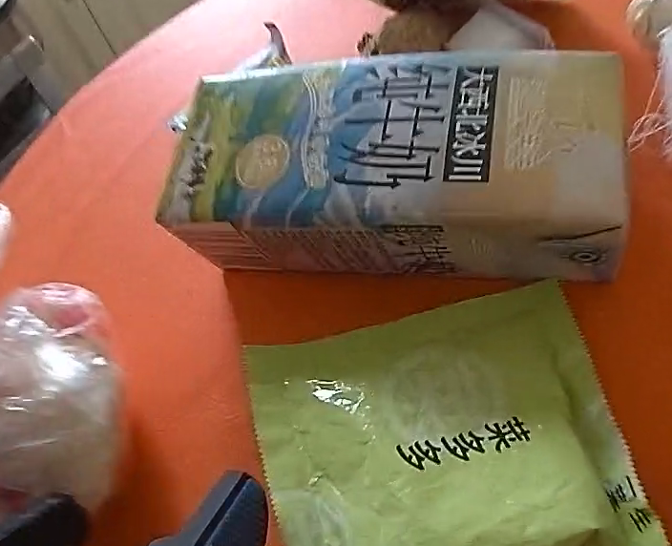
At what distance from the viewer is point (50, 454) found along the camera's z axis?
0.136m

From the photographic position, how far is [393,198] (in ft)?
0.433

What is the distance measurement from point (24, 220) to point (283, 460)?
20.6cm

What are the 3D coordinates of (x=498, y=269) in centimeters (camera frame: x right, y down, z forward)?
(4.1, -0.1, 14.7)

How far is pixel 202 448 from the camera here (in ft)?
0.506

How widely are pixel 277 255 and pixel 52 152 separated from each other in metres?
0.191

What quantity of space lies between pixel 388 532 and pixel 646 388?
0.232 ft

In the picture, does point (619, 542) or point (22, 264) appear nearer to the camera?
point (619, 542)

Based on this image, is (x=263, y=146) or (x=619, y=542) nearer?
(x=619, y=542)

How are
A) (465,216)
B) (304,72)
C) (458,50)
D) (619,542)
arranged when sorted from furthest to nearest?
(458,50)
(304,72)
(465,216)
(619,542)

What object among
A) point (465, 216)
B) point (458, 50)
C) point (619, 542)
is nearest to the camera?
point (619, 542)

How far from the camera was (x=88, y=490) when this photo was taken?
14.3 centimetres

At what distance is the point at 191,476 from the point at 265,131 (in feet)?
0.307

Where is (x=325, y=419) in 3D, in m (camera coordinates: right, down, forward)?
(-0.003, 0.031, 0.124)

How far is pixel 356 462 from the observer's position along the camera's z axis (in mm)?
115

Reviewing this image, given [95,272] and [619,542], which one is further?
[95,272]

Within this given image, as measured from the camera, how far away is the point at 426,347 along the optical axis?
0.131m

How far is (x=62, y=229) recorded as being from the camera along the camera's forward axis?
0.238m

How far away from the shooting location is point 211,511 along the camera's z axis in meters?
0.097

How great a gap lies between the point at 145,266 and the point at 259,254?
0.059 metres

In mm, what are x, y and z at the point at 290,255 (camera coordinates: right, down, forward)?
(-13, -5, 163)

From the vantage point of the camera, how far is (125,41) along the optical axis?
1.254 meters

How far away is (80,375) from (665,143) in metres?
0.185
